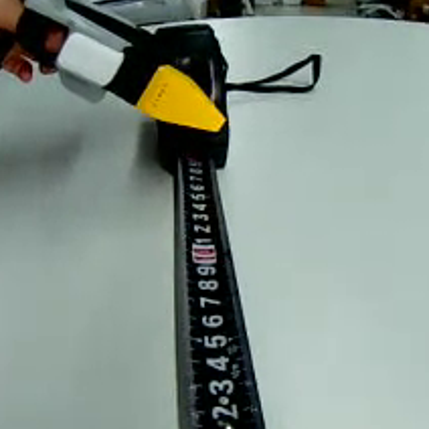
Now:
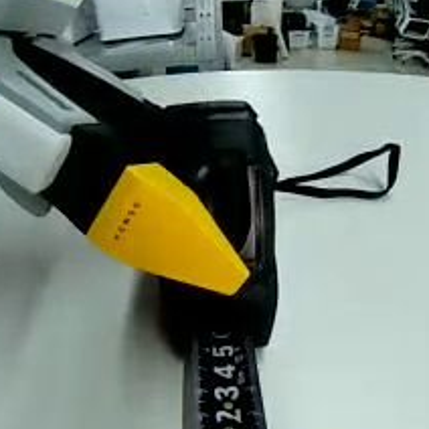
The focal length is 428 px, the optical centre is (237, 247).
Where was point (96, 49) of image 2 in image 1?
hidden
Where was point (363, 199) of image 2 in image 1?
[300, 94]
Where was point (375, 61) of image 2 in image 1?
[340, 15]
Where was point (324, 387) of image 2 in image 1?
[259, 179]
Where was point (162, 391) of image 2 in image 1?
[157, 187]
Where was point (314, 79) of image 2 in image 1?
[267, 23]
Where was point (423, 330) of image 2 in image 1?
[328, 154]
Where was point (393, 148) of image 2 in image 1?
[315, 57]
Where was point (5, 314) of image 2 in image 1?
[44, 168]
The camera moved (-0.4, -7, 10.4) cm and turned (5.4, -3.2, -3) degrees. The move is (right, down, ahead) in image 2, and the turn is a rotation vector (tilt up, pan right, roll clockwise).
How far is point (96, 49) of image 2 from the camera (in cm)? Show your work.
Match in image 1: hidden, so can't triangulate
Depth by eye ≈ 112.6 cm
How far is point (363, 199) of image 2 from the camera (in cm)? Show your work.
Match in image 1: (300, 94)
Lens distortion: too large to triangulate
Depth by eye ≈ 27.2 cm
